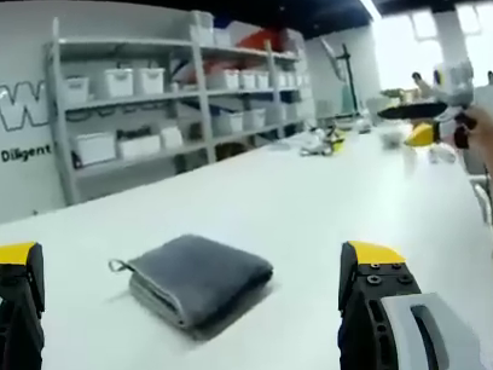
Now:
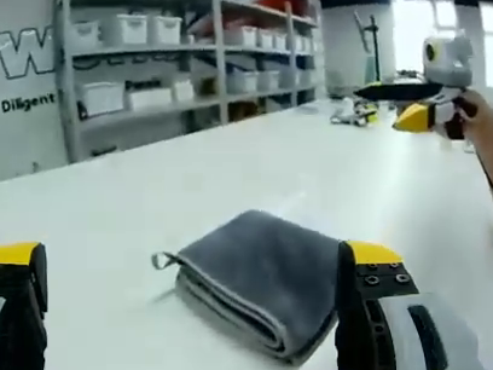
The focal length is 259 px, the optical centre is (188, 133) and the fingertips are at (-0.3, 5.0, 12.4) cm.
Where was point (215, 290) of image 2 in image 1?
[150, 285]
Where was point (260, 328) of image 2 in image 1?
[174, 309]
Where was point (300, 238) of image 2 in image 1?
[216, 250]
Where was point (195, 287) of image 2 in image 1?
[140, 286]
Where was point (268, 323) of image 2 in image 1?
[175, 304]
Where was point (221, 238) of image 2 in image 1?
[162, 252]
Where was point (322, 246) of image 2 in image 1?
[233, 255]
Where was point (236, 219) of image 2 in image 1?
[175, 239]
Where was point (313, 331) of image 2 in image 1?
[211, 311]
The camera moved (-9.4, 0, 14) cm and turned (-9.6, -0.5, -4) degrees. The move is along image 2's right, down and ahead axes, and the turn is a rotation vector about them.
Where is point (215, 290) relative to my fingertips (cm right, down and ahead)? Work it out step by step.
Same point in image 1: (150, 285)
Lens distortion: too large to triangulate
Depth by eye ≈ 23.0 cm
Right of the camera ≈ 2.8 cm
Down from the camera ≈ 16.1 cm
Offset = (right, down, depth) − fingertips = (2.8, 16.1, 23.0) − (-0.3, 5.0, 12.4) = (3.1, 11.1, 10.6) cm
Would the fingertips close on that exact spot? no
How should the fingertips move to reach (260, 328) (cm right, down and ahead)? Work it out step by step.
Same point in image 1: (174, 309)
Lens distortion: too large to triangulate
Depth by eye ≈ 18.1 cm
Right of the camera ≈ 6.6 cm
Down from the camera ≈ 17.8 cm
Offset = (right, down, depth) − fingertips = (6.6, 17.8, 18.1) − (-0.3, 5.0, 12.4) = (6.9, 12.8, 5.7) cm
Would the fingertips close on that exact spot? no
